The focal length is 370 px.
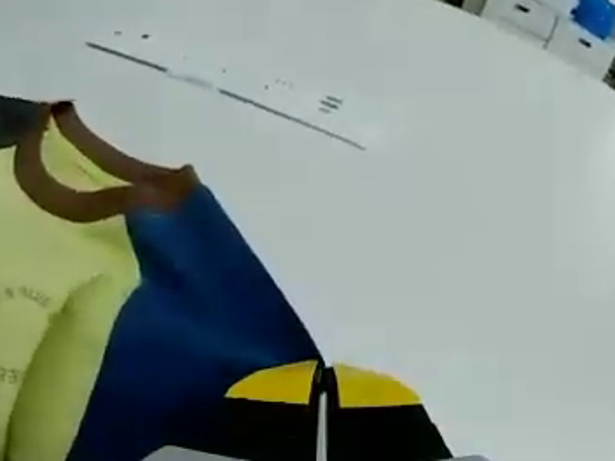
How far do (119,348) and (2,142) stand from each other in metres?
0.171

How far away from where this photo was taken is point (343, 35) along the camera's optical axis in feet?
1.201

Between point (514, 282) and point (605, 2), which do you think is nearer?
point (514, 282)

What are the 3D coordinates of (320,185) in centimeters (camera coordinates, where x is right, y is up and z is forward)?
(0.7, 2.5, 20.7)

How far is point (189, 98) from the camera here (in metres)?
0.242

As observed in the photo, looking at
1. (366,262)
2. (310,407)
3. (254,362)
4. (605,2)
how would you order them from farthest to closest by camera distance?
1. (605,2)
2. (366,262)
3. (254,362)
4. (310,407)

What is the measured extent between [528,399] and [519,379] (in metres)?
0.011

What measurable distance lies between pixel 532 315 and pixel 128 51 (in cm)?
36.5

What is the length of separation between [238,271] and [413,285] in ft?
0.270

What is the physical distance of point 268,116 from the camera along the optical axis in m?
0.242

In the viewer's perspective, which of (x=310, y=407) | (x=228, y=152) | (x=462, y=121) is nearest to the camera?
(x=310, y=407)

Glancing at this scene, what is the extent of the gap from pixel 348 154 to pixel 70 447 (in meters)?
0.215

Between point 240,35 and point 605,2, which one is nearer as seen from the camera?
point 240,35

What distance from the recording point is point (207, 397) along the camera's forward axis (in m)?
0.119

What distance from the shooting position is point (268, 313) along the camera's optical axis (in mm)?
145

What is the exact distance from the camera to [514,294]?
176 mm

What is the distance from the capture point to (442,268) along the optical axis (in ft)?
0.597

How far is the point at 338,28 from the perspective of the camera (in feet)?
1.238

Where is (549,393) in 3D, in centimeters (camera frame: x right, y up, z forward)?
(11.4, -8.3, 13.8)

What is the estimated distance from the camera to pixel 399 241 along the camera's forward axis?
0.622ft

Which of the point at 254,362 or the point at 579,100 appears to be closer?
the point at 254,362

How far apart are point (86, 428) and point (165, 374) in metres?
0.038

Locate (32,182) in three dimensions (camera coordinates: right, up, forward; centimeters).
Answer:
(-15.5, 2.2, 16.5)
